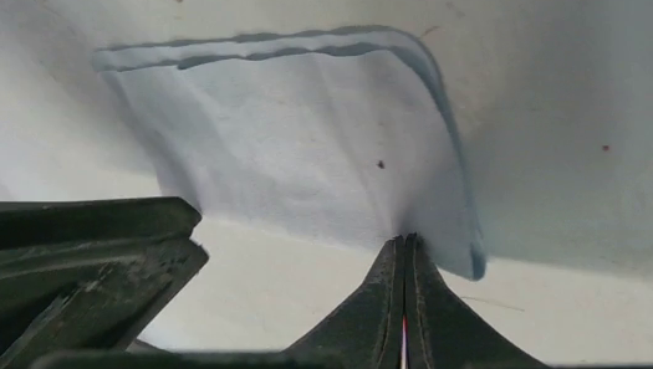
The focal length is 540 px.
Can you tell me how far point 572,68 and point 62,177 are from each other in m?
0.28

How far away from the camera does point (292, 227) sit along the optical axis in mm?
187

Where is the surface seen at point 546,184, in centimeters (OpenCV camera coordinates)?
(4.6, 0.0, 10.7)

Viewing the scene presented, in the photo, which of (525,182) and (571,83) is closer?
(571,83)

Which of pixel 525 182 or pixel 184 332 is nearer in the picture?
pixel 525 182

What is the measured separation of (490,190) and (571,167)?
2.2 centimetres

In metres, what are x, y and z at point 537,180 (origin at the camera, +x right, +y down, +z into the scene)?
(0.045, -0.001, 0.108)

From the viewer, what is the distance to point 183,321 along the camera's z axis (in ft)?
1.16

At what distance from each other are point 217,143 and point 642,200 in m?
0.13

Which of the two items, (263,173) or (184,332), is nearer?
(263,173)

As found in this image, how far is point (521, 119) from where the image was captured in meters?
0.10

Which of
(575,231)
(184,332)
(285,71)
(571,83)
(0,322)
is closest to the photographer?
(571,83)

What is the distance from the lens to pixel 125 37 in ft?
0.57

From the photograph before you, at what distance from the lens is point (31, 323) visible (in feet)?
0.53

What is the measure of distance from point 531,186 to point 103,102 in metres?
0.16

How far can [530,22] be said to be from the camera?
8.8 cm

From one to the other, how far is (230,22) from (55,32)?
0.09 metres

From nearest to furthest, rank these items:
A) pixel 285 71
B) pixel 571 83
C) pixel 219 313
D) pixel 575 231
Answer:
1. pixel 571 83
2. pixel 575 231
3. pixel 285 71
4. pixel 219 313

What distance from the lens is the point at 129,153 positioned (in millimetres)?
230

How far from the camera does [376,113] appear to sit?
0.412ft

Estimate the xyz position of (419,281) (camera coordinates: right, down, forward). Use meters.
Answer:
(0.019, 0.020, 0.107)

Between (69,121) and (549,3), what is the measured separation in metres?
0.22

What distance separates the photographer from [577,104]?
0.09 metres
